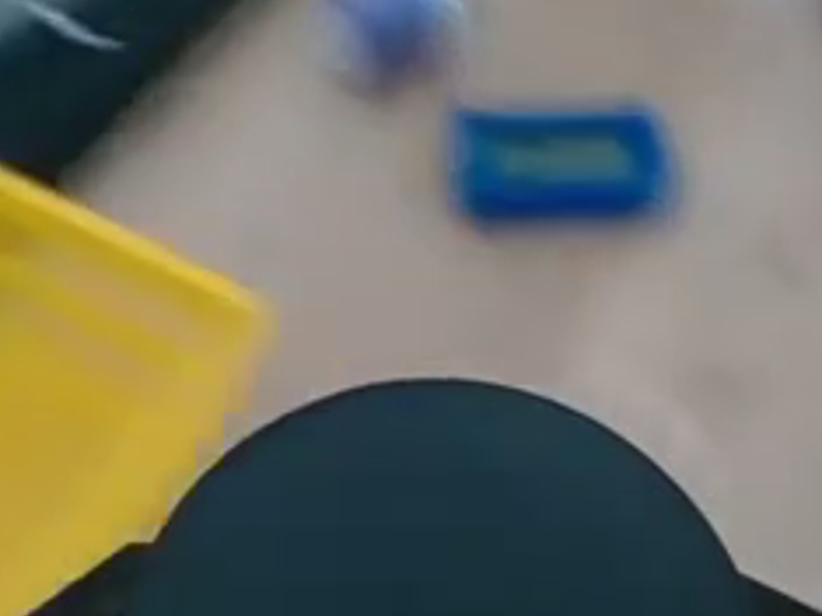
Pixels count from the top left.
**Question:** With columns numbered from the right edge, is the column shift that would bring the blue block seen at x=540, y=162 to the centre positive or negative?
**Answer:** positive

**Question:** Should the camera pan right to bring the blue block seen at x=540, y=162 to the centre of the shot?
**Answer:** yes

